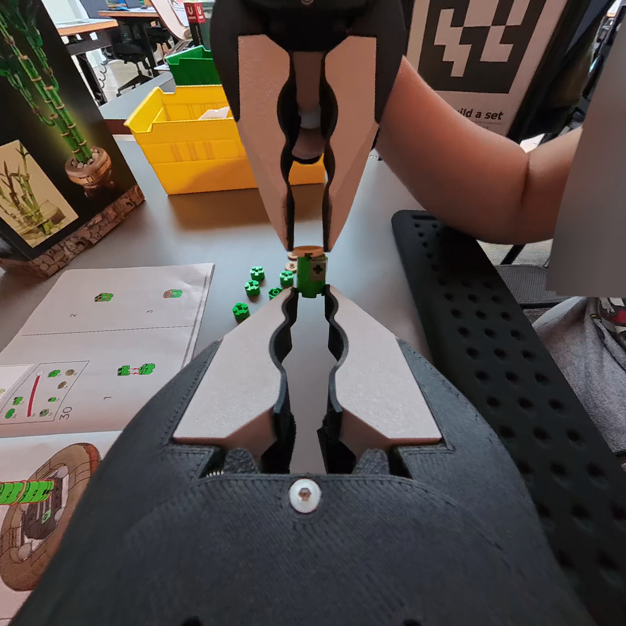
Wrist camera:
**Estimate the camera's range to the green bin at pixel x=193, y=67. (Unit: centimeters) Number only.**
56.4

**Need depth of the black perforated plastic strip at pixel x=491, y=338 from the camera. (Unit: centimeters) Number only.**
23.1

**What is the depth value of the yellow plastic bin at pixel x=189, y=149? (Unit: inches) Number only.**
15.0

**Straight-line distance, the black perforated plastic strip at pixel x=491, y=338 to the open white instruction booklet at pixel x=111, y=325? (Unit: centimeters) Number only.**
36.1

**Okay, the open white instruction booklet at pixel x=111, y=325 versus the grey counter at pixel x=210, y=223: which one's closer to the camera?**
open white instruction booklet

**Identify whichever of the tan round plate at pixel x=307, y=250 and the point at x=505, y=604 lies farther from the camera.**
tan round plate at pixel x=307, y=250

